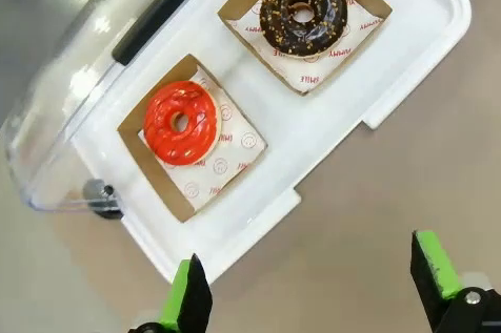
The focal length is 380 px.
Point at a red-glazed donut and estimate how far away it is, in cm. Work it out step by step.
Position in the image: (178, 147)
Edges: (153, 95), (210, 152)
Apparent size = √((210 − 153)² + (152 − 95)²) = 81 px
Physical size ≈ 8.5 cm
Distance = focal length × physical size ÷ apparent size = 380 × 8.5 ÷ 81 = 39.9 cm
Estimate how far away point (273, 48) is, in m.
0.401
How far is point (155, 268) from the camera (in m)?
0.389
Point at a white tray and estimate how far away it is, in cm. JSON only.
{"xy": [431, 18], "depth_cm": 38.8}
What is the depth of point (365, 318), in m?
0.370
